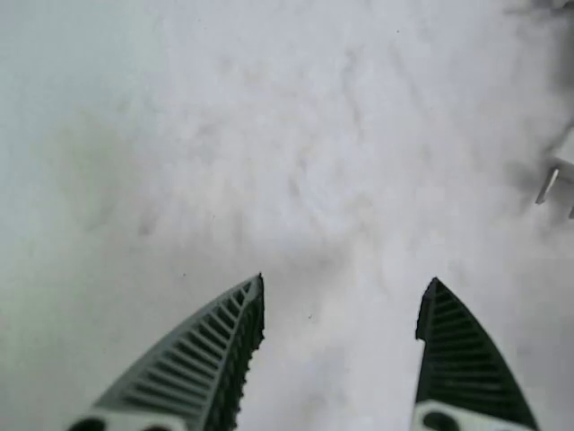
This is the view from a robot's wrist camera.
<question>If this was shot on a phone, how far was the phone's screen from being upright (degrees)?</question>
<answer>76 deg</answer>
